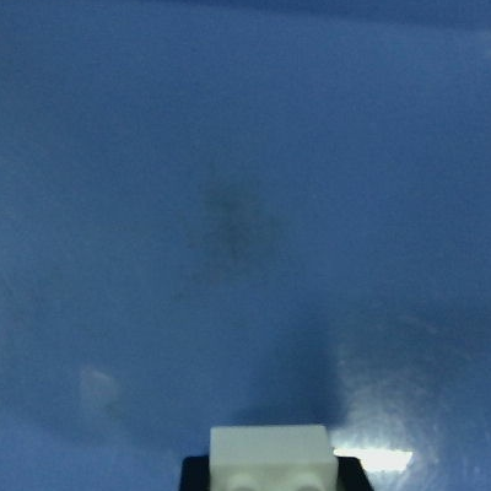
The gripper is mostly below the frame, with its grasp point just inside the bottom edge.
**Question:** alignment move for the shallow blue plastic tray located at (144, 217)?
**Answer:** Left by 37 mm; up by 75 mm.

**Question:** Can you tell how far the shallow blue plastic tray is from the camera?
**Answer:** 156 mm.

